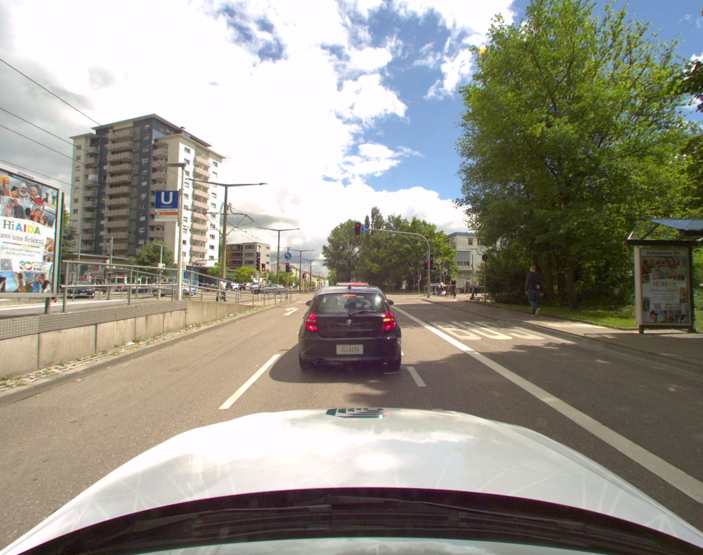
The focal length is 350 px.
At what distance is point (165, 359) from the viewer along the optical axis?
6.83 metres

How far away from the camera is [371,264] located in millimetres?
64844

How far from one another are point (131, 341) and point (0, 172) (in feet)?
13.1

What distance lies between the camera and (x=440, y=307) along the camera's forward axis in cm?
1966

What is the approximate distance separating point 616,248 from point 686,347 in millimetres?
7886

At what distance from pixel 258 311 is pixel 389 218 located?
5826cm

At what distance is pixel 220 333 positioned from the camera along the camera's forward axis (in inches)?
396

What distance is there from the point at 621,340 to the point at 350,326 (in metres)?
6.33

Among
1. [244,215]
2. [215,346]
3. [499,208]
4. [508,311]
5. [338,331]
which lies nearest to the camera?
[338,331]

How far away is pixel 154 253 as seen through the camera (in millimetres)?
61227

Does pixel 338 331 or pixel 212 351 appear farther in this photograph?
pixel 212 351

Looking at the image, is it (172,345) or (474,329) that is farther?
(474,329)

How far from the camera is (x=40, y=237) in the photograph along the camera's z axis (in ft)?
18.2

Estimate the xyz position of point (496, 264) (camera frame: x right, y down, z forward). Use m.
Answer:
(9.06, -0.78, 21.84)

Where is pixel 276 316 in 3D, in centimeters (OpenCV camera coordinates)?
(-316, 163, 1477)

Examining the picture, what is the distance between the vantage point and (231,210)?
29.2m

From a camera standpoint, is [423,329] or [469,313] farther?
[469,313]

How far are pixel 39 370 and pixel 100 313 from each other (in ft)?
4.89

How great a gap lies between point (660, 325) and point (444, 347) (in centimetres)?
606

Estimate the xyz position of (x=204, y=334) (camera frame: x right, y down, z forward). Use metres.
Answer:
(-4.18, 1.60, 9.94)

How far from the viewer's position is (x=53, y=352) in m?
5.70

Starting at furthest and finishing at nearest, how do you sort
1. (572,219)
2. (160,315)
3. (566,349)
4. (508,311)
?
1. (508,311)
2. (572,219)
3. (160,315)
4. (566,349)

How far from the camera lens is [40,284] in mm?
5524
